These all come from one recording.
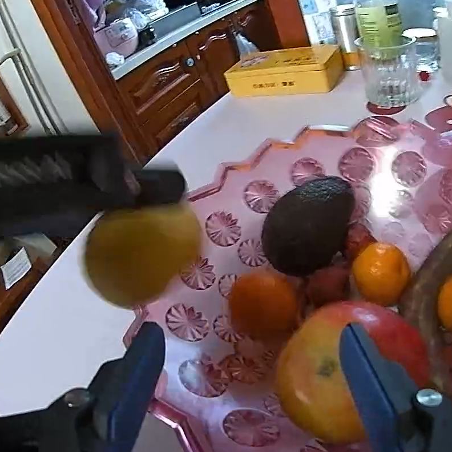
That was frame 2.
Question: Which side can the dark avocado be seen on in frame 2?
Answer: Right.

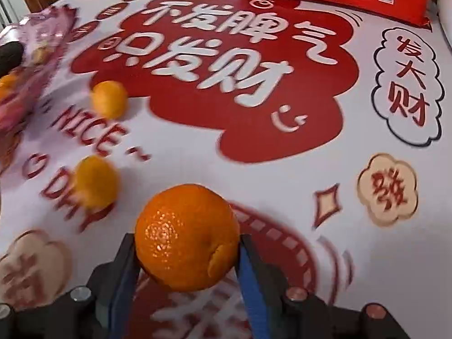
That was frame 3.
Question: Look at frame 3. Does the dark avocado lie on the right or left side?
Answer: Left.

